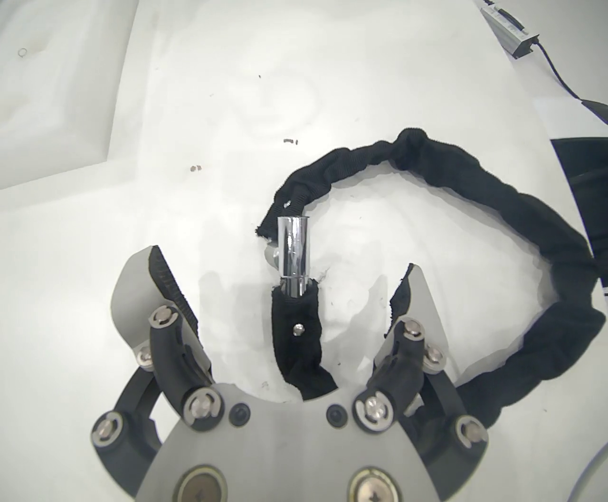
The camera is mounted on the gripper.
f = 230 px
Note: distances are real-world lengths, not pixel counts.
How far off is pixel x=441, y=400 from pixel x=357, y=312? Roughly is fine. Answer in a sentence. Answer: The straight-line distance between pixel x=357, y=312 and pixel x=441, y=400 is 8 cm.
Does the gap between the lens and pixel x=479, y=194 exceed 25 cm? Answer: no
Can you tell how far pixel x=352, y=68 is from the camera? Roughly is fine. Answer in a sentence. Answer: The depth at pixel x=352, y=68 is 19 cm.
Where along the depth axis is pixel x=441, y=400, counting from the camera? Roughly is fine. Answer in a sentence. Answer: From the viewpoint of this photo, pixel x=441, y=400 is 7 cm away.
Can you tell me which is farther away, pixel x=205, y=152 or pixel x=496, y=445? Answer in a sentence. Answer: Of pixel x=205, y=152 and pixel x=496, y=445, the camera is farther from pixel x=205, y=152.
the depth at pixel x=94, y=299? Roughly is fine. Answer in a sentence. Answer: Measured from the camera, pixel x=94, y=299 is 17 cm away.
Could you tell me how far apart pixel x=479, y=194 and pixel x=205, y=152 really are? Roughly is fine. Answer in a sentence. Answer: Measured in 3D, the distance from pixel x=479, y=194 to pixel x=205, y=152 is 20 cm.
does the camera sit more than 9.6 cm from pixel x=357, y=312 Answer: yes
